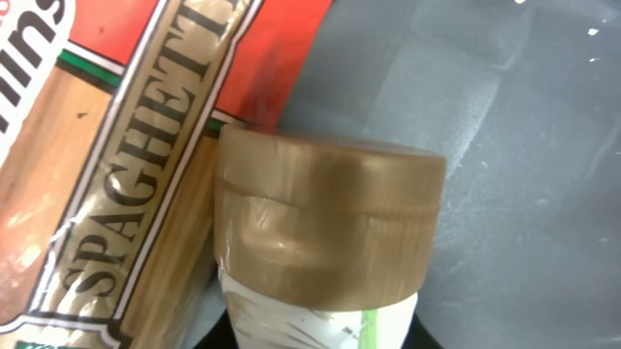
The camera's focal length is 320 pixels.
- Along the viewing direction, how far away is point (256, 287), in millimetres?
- Approx. 62 mm.
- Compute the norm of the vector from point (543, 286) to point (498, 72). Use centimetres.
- Approx. 6.8 cm.
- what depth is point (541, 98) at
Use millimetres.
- Approx. 95 mm.
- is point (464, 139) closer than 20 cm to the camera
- Yes.
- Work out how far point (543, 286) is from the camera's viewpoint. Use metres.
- Approx. 0.097 m.
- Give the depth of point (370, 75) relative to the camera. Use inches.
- Approx. 3.9 in.
